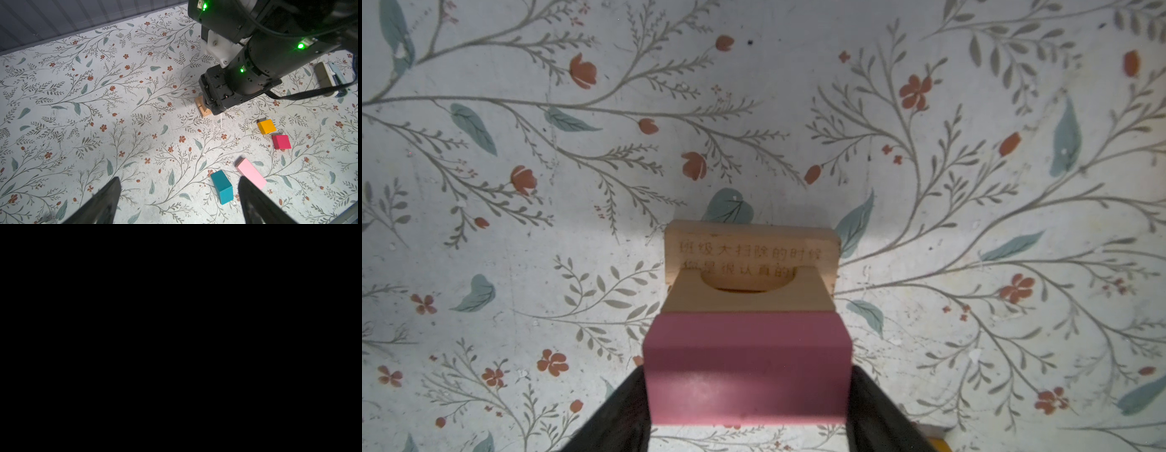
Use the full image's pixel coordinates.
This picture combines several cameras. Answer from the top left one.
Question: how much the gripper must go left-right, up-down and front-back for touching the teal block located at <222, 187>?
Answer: 8.9 cm right, 15.4 cm down, 10.2 cm forward.

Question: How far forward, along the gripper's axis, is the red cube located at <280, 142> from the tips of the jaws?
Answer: About 17.4 cm.

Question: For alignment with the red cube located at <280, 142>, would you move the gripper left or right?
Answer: Right.

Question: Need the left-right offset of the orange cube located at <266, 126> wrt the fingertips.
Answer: 21.9 cm right.

